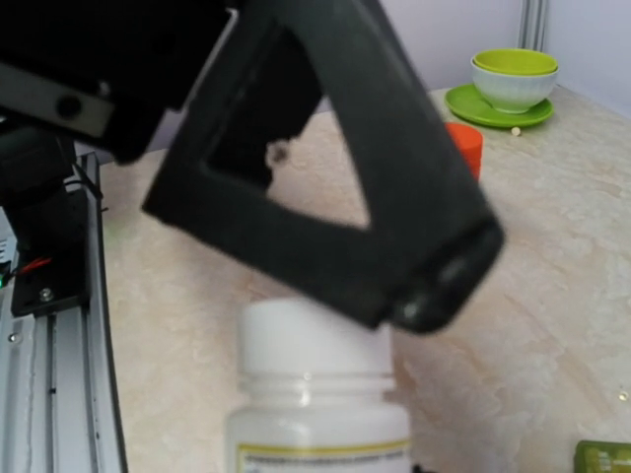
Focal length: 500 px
Estimate how far from the lens the spot at pixel (337, 296) is.
[A] 2.4 inches
[B] 3.5 inches
[A]

Tell me how far into the scene the spot at pixel (231, 425) sits, measured from the camera.
[A] 2.2 inches
[B] 3.2 inches
[B]

For this image, determine the depth of the spot at pixel (517, 109).
[A] 25.0 inches
[B] 13.0 inches
[A]

Tell me which of the spot at pixel (80, 173) and the spot at pixel (138, 290) is more distant from the lens.
[A] the spot at pixel (138, 290)
[B] the spot at pixel (80, 173)
[B]

The spot at pixel (431, 67) is further than the spot at pixel (371, 458) by how much?
[A] 49.7 inches
[B] 28.2 inches
[B]

